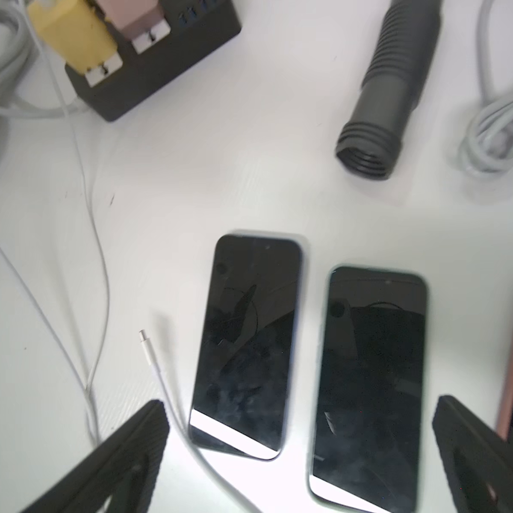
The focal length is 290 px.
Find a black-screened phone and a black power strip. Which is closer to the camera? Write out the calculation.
Black-screened phone: at (240, 387), depth ≈ 21.3 cm
Black power strip: at (204, 22), depth ≈ 26.8 cm
Compare the depths: 21.3 < 26.8
Answer: black-screened phone
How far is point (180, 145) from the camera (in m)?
0.27
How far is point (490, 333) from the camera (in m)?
0.20
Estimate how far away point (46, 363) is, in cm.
24.4
